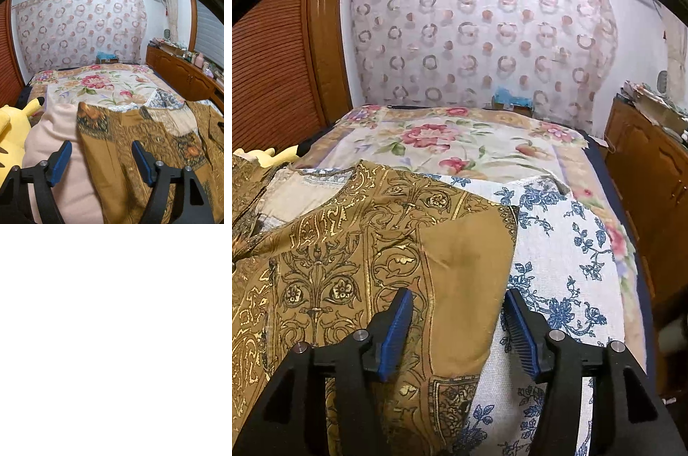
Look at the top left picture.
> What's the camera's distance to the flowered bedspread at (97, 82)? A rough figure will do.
Approximately 847 millimetres.
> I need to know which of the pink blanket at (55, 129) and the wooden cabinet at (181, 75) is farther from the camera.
I think the wooden cabinet.
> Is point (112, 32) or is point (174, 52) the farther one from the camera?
Point (112, 32).
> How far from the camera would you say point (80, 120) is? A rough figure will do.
That's 129 millimetres.
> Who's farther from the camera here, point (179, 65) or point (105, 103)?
The farther one is point (179, 65).
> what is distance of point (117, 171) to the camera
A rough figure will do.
About 114 millimetres.
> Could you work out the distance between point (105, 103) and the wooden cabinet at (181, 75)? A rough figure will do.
1270 millimetres or so.
